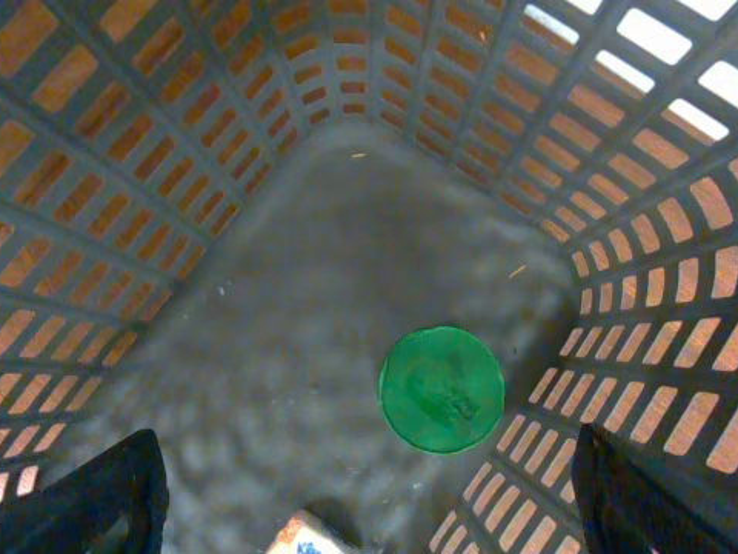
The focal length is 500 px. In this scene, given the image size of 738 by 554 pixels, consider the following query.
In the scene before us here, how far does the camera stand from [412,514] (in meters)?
0.328

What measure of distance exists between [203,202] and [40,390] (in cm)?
14.2

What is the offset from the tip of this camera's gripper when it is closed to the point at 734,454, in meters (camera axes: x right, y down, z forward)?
(0.114, 0.021, 0.058)

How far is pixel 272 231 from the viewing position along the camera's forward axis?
0.362m

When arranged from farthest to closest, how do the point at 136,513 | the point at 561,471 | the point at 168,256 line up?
the point at 168,256 → the point at 561,471 → the point at 136,513

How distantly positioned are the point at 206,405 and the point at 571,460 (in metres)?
0.235

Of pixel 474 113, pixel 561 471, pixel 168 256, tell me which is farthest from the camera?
pixel 168 256

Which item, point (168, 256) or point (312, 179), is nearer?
point (168, 256)

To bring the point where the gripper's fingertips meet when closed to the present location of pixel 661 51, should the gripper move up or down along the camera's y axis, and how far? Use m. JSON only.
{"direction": "up", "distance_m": 0.116}

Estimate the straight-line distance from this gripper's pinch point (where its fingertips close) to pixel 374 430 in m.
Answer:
0.252

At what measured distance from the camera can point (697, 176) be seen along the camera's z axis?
21.2 cm

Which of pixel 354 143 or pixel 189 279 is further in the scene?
pixel 354 143

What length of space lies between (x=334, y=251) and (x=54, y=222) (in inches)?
7.09

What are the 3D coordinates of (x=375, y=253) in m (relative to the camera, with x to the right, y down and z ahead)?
(0.005, -0.017, 0.358)

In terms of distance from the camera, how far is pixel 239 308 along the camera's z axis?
1.162 ft

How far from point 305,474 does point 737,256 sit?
274mm

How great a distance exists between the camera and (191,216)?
303 millimetres

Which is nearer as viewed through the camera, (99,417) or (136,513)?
(136,513)

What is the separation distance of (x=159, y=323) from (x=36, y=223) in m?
0.142

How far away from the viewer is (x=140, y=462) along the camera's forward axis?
0.281 ft

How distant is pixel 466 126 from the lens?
299 mm

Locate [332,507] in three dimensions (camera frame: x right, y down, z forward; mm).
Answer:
(-24, 153, 330)

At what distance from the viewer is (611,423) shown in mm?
223

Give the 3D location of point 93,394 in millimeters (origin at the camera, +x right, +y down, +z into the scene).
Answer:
(-182, 78, 329)

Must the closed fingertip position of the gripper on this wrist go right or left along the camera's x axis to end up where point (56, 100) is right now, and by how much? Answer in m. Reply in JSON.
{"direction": "left", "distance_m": 0.116}

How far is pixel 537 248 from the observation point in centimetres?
34.9

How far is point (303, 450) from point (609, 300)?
0.218m
